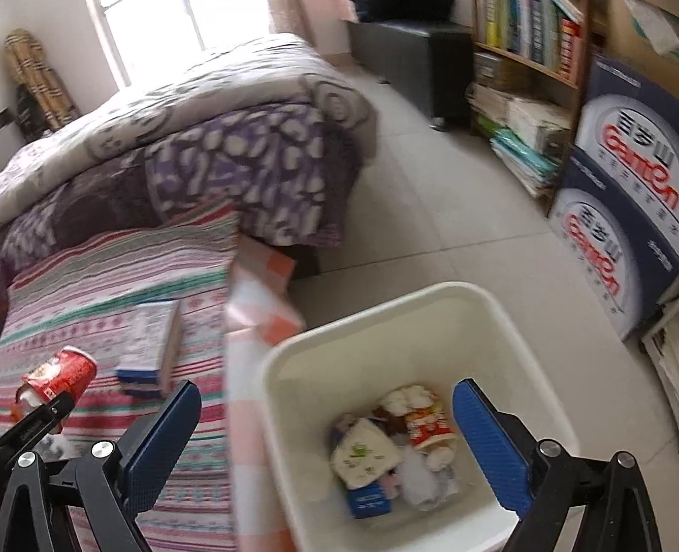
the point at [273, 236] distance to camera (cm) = 42.9
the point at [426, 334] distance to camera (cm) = 30.0
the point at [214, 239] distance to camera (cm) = 40.6
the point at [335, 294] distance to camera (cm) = 62.5
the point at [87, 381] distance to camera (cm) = 22.1
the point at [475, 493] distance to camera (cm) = 33.2
